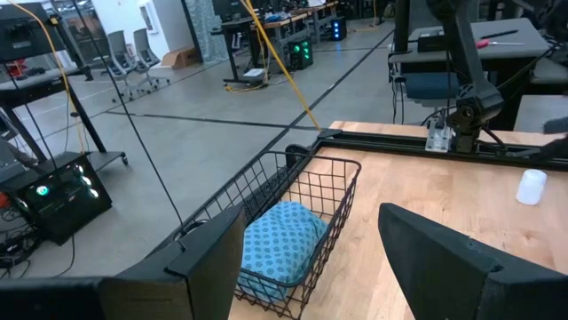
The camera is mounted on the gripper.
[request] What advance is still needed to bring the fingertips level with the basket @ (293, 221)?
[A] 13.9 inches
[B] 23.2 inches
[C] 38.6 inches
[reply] A
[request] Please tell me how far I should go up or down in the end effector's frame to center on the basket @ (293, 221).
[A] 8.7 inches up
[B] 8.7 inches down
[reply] B
